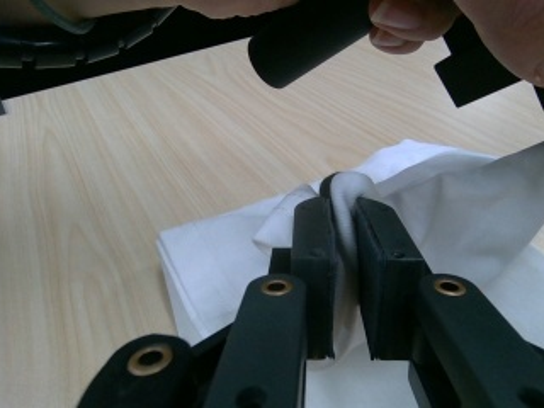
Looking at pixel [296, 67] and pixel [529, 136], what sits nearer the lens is pixel [296, 67].
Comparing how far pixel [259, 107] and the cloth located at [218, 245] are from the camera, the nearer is the cloth located at [218, 245].
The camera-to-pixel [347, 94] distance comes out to fourteen inches.
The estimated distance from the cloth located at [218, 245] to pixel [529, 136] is ten inches.
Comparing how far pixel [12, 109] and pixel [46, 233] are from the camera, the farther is pixel [12, 109].
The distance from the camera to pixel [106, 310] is eight inches.
